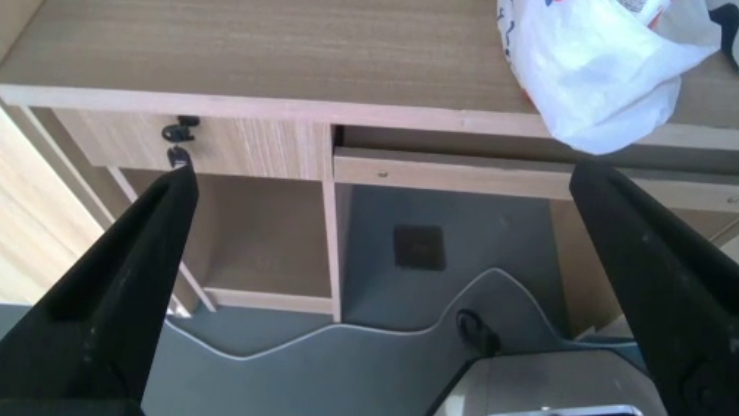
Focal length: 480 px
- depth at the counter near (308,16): 485 mm
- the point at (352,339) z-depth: 1014 mm
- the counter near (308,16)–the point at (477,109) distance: 198 mm
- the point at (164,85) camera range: 425 mm
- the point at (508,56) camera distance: 452 mm
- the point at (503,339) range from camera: 1027 mm
